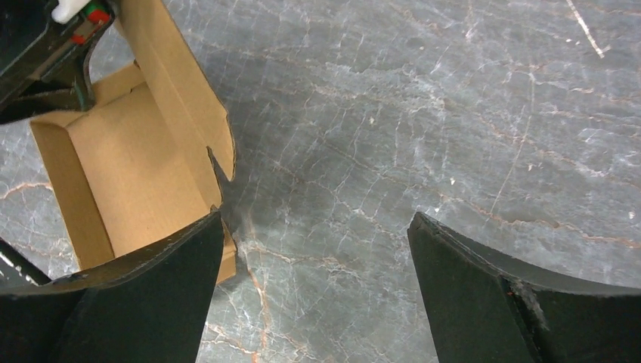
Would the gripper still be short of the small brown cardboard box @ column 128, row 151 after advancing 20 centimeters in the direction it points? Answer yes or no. No.
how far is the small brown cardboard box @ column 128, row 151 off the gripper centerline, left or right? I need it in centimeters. 14.3 left
